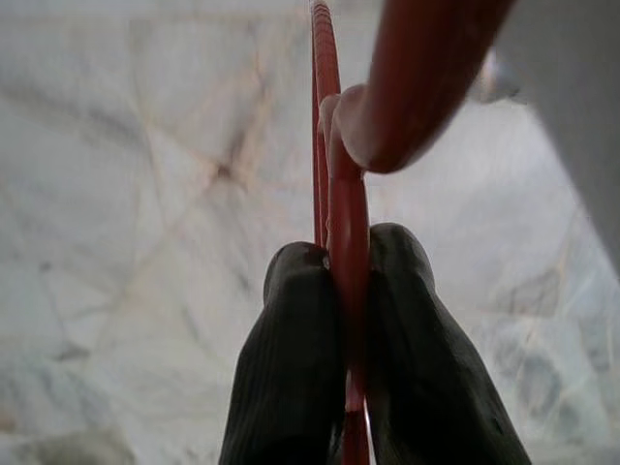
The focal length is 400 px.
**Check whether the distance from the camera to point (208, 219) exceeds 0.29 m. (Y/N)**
Y

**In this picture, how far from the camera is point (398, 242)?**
around 0.08 m

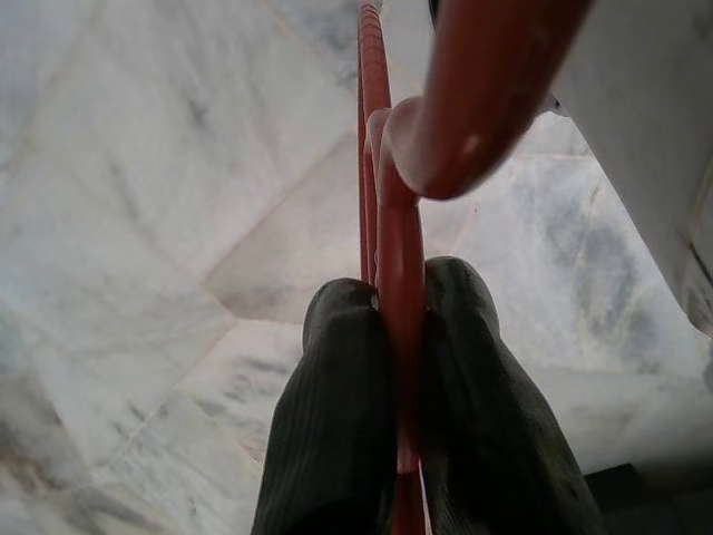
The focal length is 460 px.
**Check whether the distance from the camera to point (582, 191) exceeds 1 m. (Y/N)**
N

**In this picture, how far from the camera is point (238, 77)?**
around 0.58 m

